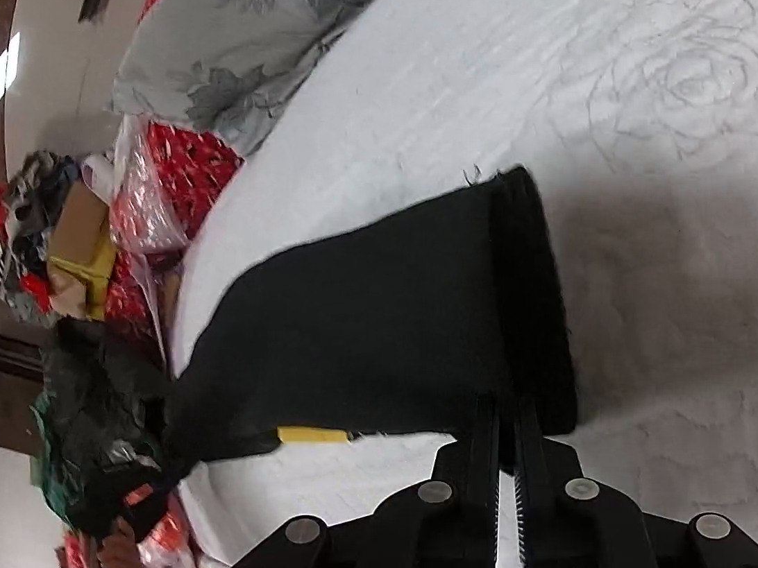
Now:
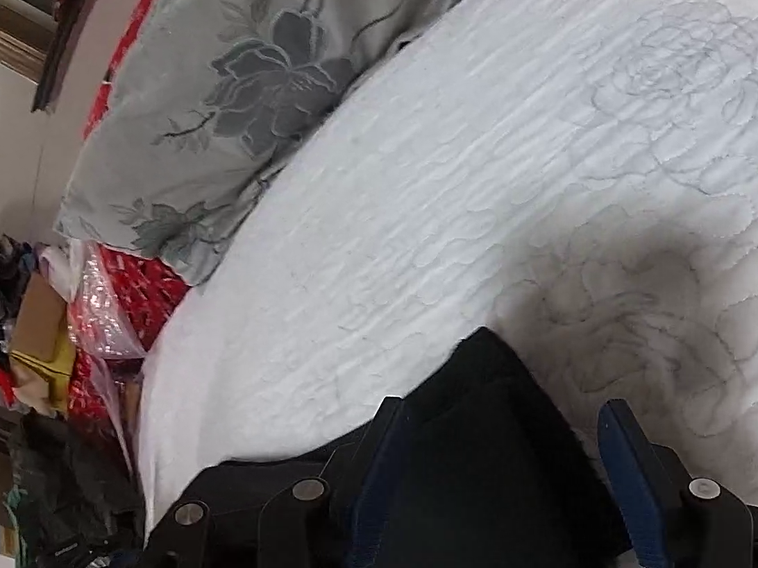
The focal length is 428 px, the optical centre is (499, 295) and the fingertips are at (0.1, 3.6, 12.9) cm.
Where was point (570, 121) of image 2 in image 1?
out of view
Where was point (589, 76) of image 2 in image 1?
out of view
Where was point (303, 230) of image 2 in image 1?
[362, 72]
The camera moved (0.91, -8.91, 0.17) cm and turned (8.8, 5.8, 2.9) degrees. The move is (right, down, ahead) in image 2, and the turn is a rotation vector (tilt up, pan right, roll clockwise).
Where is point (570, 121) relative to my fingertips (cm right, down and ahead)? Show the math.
In image 1: out of view, so can't triangulate
Estimated depth: about 18.7 cm
Right of the camera: about 3.3 cm
Down from the camera: about -8.2 cm
From the fingertips = (right, down, depth) - fingertips = (3.3, -8.2, 18.7) - (0.1, 3.6, 12.9) = (3.2, -11.8, 5.8) cm
Between the fingers? no
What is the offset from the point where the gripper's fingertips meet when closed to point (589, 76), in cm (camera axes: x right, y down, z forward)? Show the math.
In image 1: out of view, so can't triangulate
Estimated depth: about 18.8 cm
Right of the camera: about 4.4 cm
Down from the camera: about -10.8 cm
From the fingertips = (right, down, depth) - fingertips = (4.4, -10.8, 18.8) - (0.1, 3.6, 12.9) = (4.3, -14.4, 5.9) cm
Between the fingers? no
